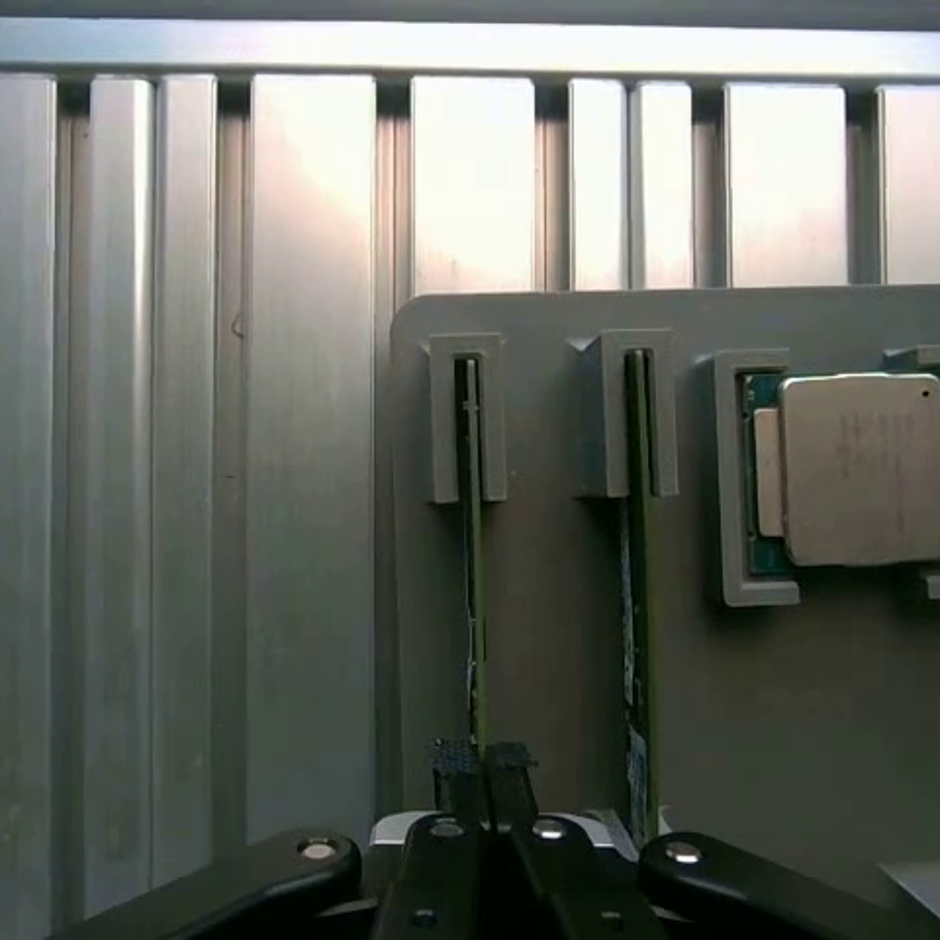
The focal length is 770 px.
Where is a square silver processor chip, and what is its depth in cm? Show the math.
Position in the image: (864, 445)
Opposite edges: (861, 374), (868, 564)
Span in the image = √((868 − 861)² + (564 − 374)²) = 190 px
Actual span ≈ 4.3 cm
Depth = focal length × actual span / span in the image = 770 × 4.3 / 190 = 17.4 cm
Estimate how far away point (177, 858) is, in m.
0.19
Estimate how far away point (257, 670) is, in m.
0.19
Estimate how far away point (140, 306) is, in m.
0.19
